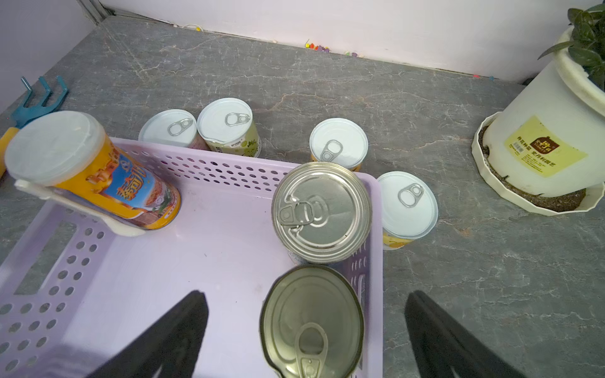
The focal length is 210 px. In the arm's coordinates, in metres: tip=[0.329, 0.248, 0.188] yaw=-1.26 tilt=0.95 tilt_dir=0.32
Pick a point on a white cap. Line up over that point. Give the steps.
White cap: pixel (55, 146)
Spot straight below the gripper: (306, 304)
Gap right in the image: about -0.200 m
Gap up in the image: about 0.100 m
Image right, in the arm's axes = (cos(yaw), sin(yaw)) = (cos(-1.26), sin(-1.26)) = (0.306, -0.952)
Image up, in the arm's axes = (-sin(yaw), cos(yaw)) = (0.952, 0.306)
Move = gap right * image right + gap up * image up = -0.200 * (0.306, -0.952) + 0.100 * (0.952, 0.306) = (0.034, 0.221) m
Goal = tip + move = (0.329, 0.248) + (0.034, 0.221) = (0.363, 0.469) m
Distance to move = sqrt(0.034^2 + 0.221^2) = 0.224 m
Lined up before moving (within 0.02 m)? 0.224 >= 0.02, so no
